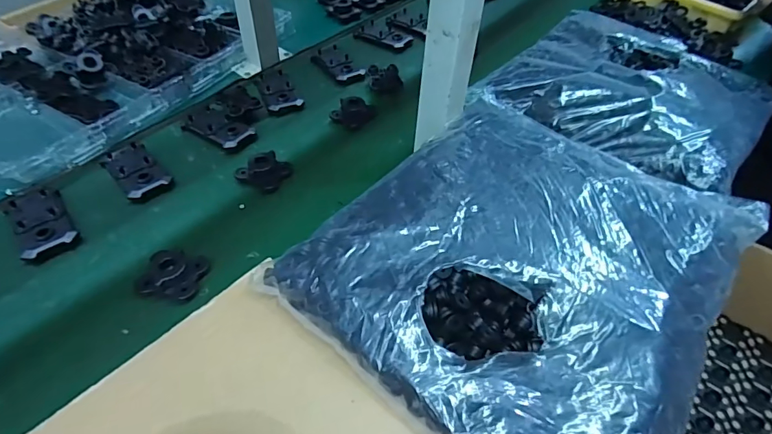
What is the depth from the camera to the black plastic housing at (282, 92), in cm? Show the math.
Edges: (269, 72), (289, 112)
Physical size parallel to the image plane ≈ 6.9 cm
Size in pixels = sqrt((289 - 269)^2 + (112 - 72)^2) = 45 px
Focal length ≈ 440 px
Distance = focal length * physical size / size in pixels = 440 * 6.9 / 45 = 67.5 cm
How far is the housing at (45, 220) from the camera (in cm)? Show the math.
Edges: (29, 191), (56, 255)
Physical size parallel to the image plane ≈ 7.5 cm
Size in pixels = sqrt((56 - 29)^2 + (255 - 191)^2) = 69 px
Distance = focal length * physical size / size in pixels = 440 * 7.5 / 69 = 47.8 cm
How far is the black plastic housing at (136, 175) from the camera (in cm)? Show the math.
Edges: (119, 148), (157, 194)
Physical size parallel to the image plane ≈ 7.3 cm
Size in pixels = sqrt((157 - 119)^2 + (194 - 148)^2) = 60 px
Distance = focal length * physical size / size in pixels = 440 * 7.3 / 60 = 53.5 cm
